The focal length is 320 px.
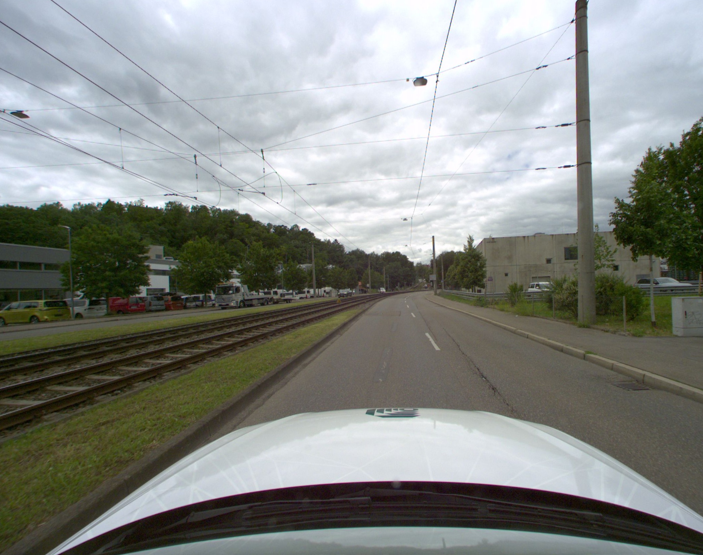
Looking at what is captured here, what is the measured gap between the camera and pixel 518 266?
3886 centimetres

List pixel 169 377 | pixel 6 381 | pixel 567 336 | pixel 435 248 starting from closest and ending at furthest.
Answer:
pixel 169 377 → pixel 6 381 → pixel 567 336 → pixel 435 248

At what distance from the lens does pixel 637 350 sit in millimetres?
6251

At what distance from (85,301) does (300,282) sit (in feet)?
113

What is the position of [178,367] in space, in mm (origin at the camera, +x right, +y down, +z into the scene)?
(-3432, 1811, 6916)

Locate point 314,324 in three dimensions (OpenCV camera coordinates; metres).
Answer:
(-1.41, 1.89, 13.33)

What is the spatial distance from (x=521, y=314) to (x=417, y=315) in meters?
5.51

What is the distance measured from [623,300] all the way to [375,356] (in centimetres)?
1085

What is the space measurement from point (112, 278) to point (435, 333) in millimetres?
27249

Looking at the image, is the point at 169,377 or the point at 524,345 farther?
the point at 524,345

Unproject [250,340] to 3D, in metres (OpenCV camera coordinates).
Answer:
(-2.95, 1.86, 10.04)

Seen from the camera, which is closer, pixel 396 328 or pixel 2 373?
pixel 2 373

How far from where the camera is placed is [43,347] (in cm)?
1027

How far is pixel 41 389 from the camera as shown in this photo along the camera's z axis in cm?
598

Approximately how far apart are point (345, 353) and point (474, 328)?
6233 mm

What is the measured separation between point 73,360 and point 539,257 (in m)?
42.8

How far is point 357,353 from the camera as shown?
767cm

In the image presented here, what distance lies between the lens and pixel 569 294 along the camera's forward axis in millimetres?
12632

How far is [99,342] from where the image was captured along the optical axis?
11.3m

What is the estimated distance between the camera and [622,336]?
794cm

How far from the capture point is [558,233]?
3765 cm

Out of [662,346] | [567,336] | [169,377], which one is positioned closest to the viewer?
[169,377]
